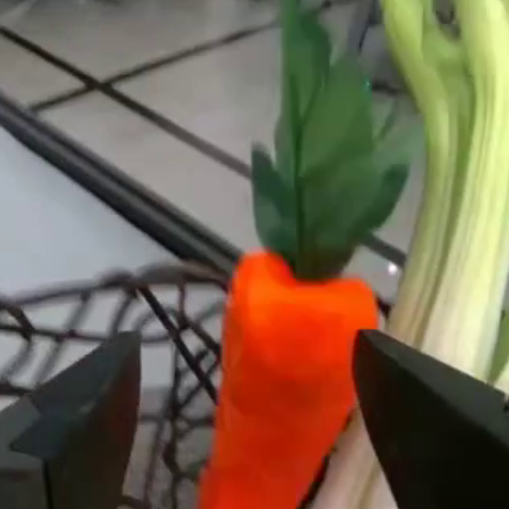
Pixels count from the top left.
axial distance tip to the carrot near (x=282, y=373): 1 cm
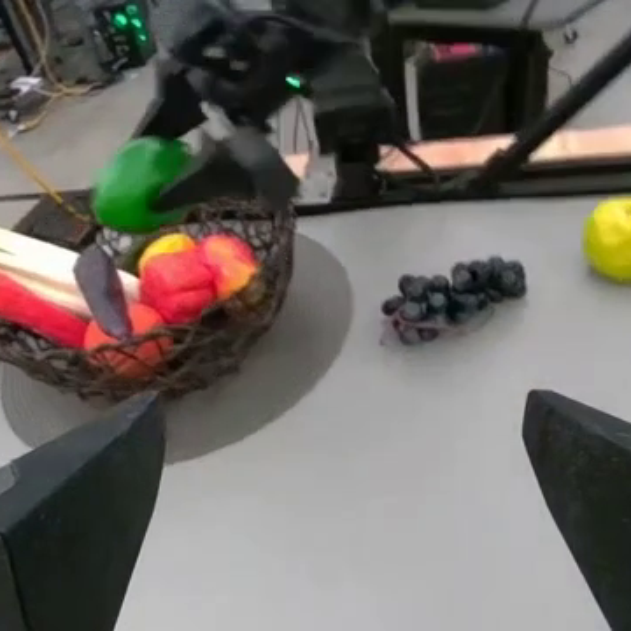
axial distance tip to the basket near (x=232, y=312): 32 cm
